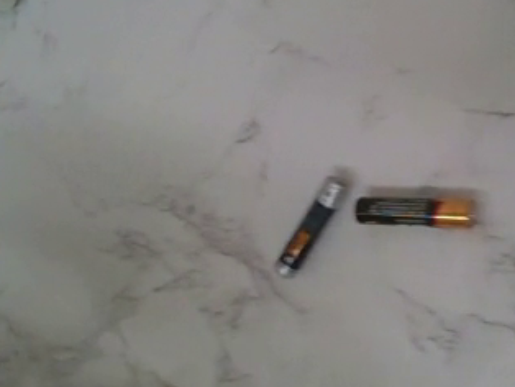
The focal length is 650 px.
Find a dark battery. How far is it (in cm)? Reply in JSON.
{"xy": [333, 191], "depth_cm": 24.3}
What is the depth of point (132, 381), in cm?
29.3
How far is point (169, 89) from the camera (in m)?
0.297
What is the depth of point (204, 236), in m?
0.280
